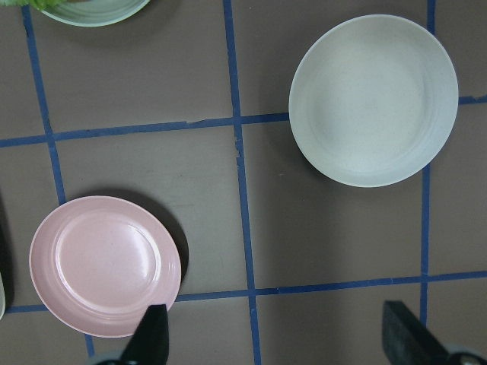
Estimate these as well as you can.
which way to nudge the arm for the white plate at pixel x=374, y=95, left or right Answer: right
How close are the fingertips to the pink plate at pixel x=103, y=260, distance-wise (inches)? Just the number. Answer: 15.4
How much does the wrist need to advance for the fingertips to be even with the white plate at pixel x=374, y=95 (inches)? Just the number. Answer: 11.7
